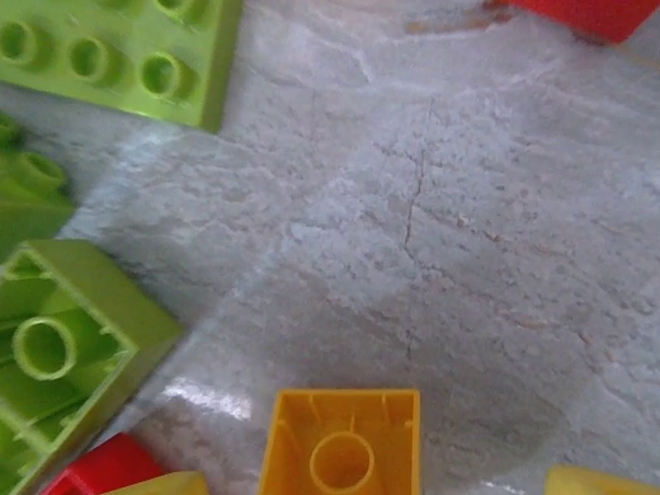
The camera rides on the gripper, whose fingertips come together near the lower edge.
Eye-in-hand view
The remaining forward travel before the fingers are even with the lime green brick at x=62, y=339 is twenty-six millimetres.
From the hand's current position, the lime green brick at x=62, y=339 is to the left.
Measured in the wrist cam image, the lime green brick at x=62, y=339's vertical distance from the end effector's aim line is nineteen millimetres up.
